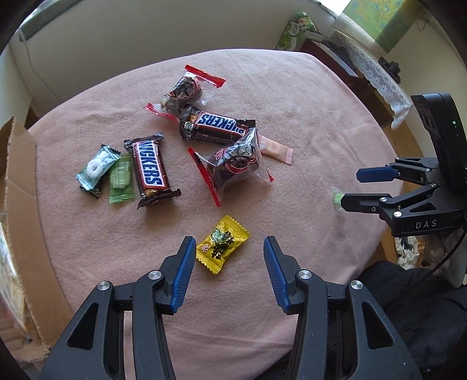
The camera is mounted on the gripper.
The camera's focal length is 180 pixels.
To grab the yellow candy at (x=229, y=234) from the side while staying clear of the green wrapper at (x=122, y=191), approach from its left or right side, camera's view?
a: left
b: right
b
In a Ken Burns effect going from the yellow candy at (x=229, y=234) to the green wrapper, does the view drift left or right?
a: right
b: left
b
